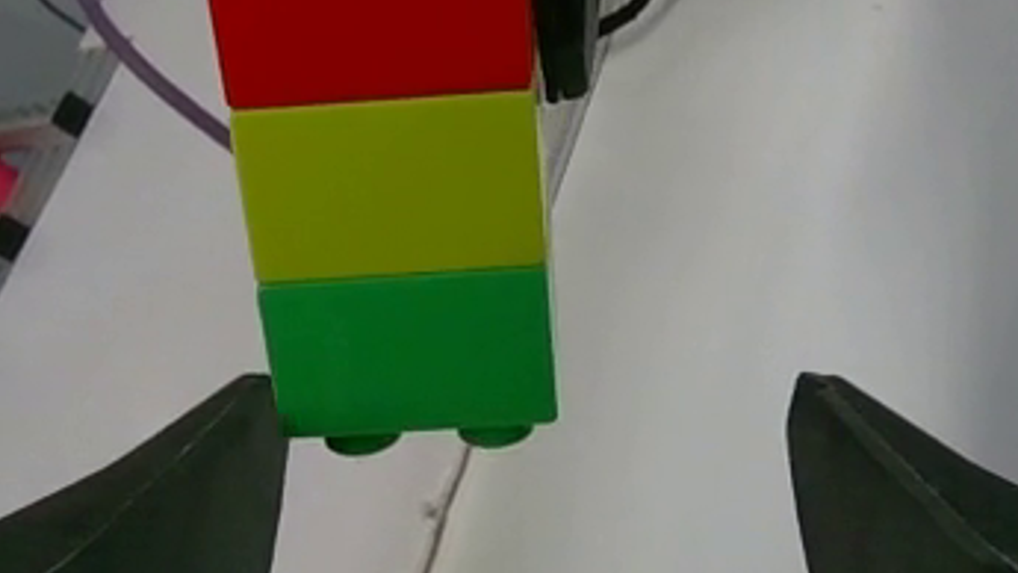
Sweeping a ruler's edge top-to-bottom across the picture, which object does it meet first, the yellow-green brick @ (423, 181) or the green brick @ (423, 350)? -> the yellow-green brick
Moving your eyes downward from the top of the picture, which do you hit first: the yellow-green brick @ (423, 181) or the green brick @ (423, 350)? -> the yellow-green brick
